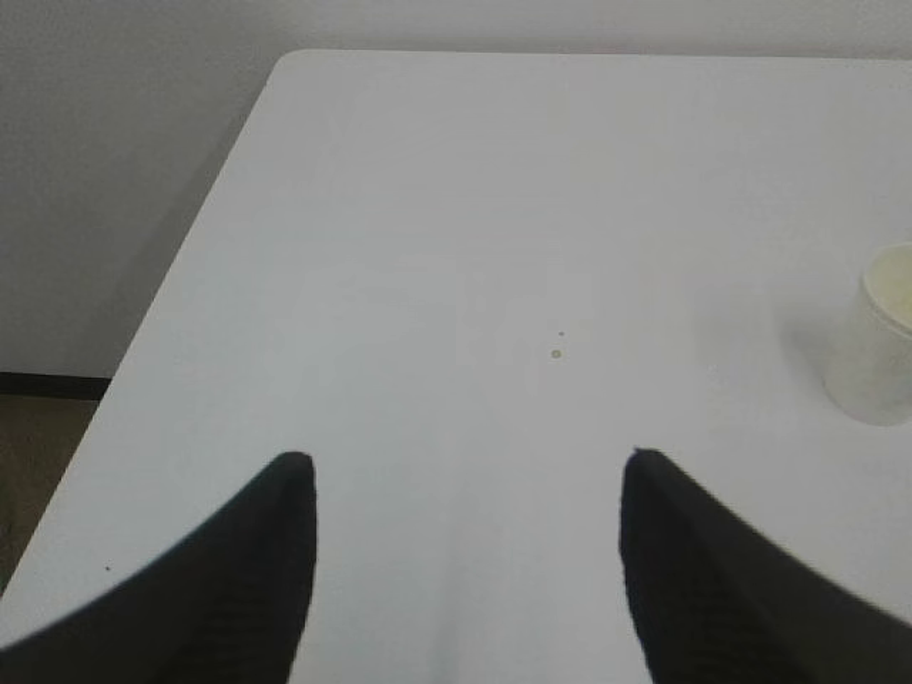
The off-center distance of the cup located at (869, 371) from the gripper centerline is 22.0 cm right.
Depth-wise, along the approach, the cup located at (869, 371) lies in front of the fingers by 24.7 cm.
